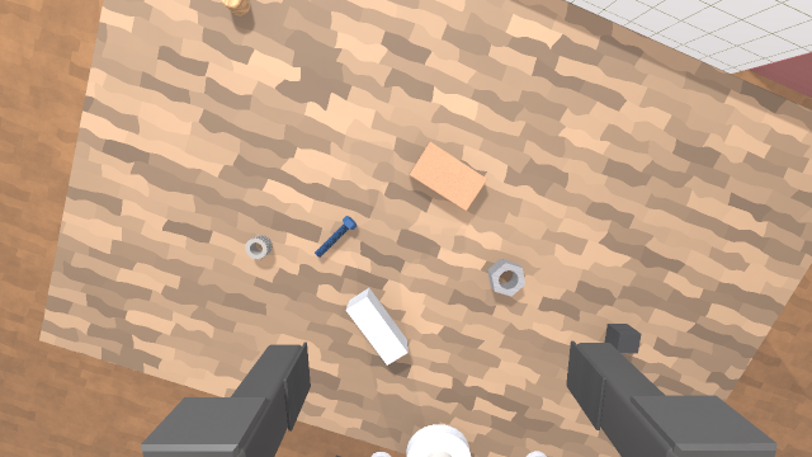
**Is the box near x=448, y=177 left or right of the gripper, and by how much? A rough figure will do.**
Around 3 centimetres to the right.

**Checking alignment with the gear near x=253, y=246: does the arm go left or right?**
left

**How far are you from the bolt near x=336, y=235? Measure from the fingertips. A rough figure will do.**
It's 30 centimetres.

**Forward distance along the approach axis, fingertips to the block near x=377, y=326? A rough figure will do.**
I'd say 26 centimetres.

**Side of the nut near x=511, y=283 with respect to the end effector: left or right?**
Confirmed: right.

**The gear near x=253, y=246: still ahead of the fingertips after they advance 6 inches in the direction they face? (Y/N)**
Y

